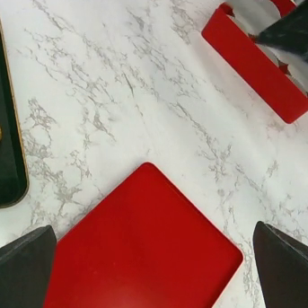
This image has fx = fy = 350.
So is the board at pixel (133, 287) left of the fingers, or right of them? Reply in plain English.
The side of the gripper that the board at pixel (133, 287) is on is the left.
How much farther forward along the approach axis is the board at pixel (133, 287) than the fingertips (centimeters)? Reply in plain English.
Along where the gripper points, the separation between its tips and the board at pixel (133, 287) is 10.4 cm.
